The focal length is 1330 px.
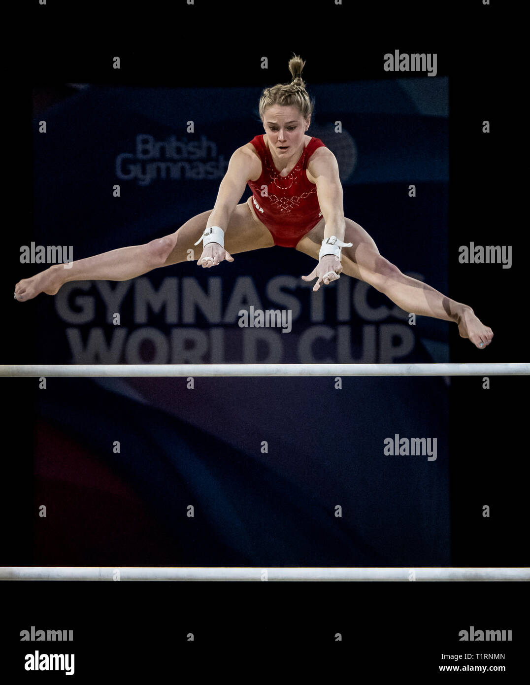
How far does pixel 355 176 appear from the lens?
6008mm

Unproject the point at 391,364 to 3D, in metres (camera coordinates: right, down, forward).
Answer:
(0.47, 0.08, 4.99)

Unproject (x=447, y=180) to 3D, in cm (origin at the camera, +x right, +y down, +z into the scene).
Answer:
(82, -73, 599)

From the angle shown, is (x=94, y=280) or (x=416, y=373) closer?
(x=416, y=373)

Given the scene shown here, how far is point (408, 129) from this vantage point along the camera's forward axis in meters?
5.96

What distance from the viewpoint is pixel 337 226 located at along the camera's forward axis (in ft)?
17.6

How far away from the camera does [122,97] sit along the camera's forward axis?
606 centimetres

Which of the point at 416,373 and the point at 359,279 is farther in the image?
the point at 359,279

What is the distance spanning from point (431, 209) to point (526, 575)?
1745mm

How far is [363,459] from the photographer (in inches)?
236

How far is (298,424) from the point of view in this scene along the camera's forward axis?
6027mm

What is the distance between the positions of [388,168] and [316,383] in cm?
102

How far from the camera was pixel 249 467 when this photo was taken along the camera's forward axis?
19.8 ft

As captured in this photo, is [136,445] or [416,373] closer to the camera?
[416,373]

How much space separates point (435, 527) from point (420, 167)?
1.61 metres

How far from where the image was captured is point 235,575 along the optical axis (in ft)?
16.6

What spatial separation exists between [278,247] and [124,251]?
0.71m

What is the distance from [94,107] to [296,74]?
38.5 inches

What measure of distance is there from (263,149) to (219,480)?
4.92ft

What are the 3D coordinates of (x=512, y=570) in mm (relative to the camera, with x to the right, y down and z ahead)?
(944, 873, 5086)

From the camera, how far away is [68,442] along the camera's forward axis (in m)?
6.11
